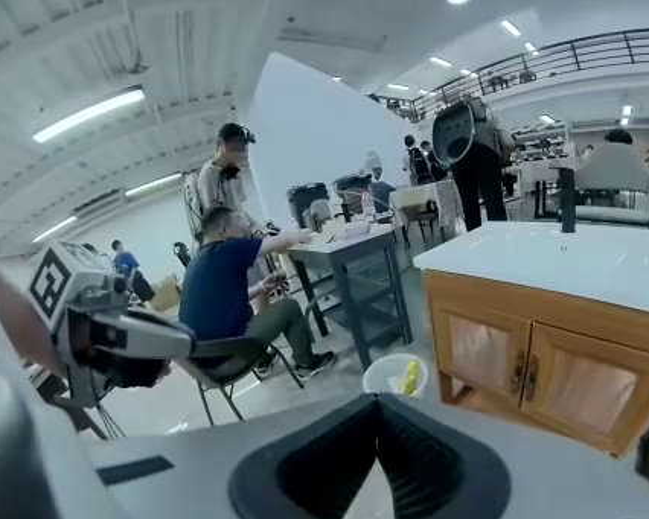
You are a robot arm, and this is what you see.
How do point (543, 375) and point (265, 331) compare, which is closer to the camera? Looks like point (543, 375).
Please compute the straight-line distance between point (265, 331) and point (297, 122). Best guess: 139.9 inches.
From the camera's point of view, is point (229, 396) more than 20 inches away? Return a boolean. True
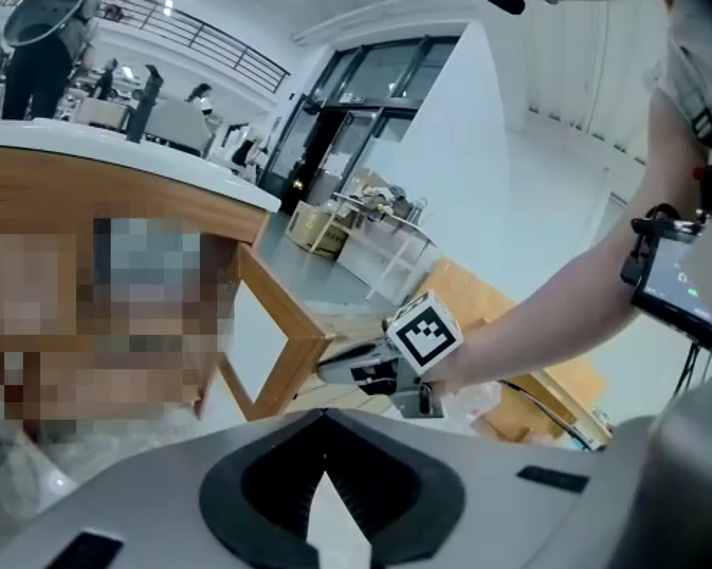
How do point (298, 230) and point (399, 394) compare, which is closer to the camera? Looks like point (399, 394).
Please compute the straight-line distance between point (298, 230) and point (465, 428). Best guess: 101.5 inches.
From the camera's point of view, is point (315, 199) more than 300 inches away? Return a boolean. False
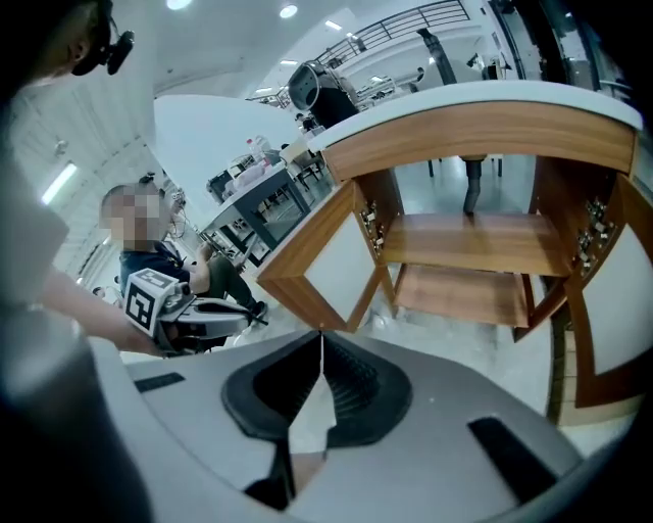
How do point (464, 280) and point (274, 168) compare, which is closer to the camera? Looks like point (464, 280).
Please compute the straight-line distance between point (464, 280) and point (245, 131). Best guess: 181.3 inches.
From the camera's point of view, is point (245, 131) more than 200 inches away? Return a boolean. False
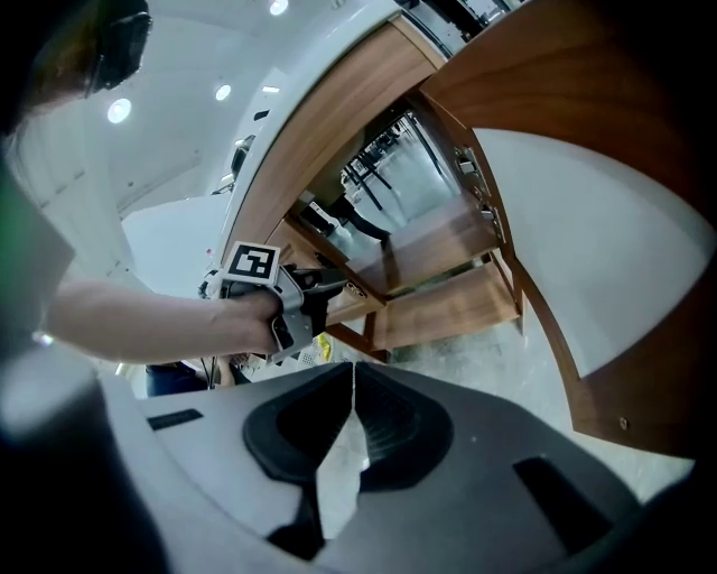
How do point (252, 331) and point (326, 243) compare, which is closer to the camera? Looks like point (252, 331).
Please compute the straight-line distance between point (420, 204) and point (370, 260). Best guess: 23.1 inches.
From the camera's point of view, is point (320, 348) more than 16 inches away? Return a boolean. True
